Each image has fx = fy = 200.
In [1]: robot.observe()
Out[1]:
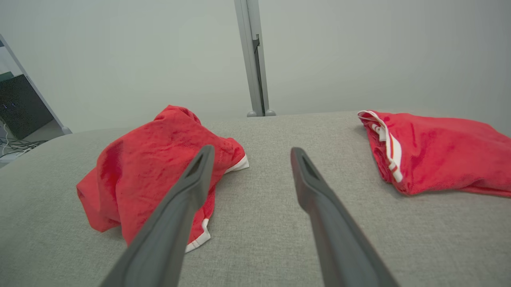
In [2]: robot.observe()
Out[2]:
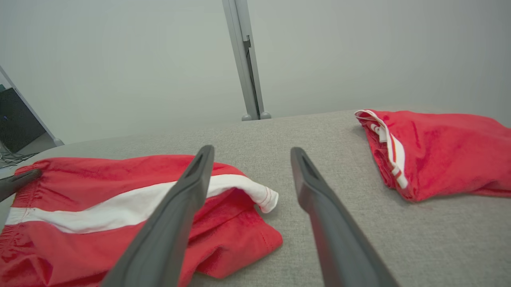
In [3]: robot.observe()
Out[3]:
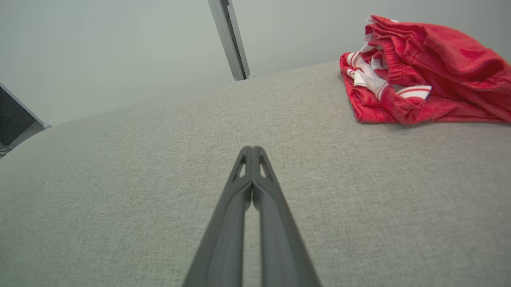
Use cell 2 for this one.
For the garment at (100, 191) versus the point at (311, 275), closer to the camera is the point at (311, 275).
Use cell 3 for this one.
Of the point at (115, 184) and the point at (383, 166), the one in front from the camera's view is the point at (383, 166).
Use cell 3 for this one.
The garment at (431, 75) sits 19.5 cm from the camera.
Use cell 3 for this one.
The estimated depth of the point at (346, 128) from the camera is 23.2 cm.
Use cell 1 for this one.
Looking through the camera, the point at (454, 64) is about 56.7 cm away.
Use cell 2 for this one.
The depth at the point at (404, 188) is 18.7 cm.
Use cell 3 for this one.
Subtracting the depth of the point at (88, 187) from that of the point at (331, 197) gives -8.4 cm.
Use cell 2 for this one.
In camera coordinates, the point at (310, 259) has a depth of 16.8 cm.
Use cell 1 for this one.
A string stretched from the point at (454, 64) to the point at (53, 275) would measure 98.5 cm.
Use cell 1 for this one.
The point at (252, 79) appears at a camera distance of 68.7 cm.
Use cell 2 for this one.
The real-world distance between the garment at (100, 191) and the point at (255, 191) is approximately 18.1 cm.
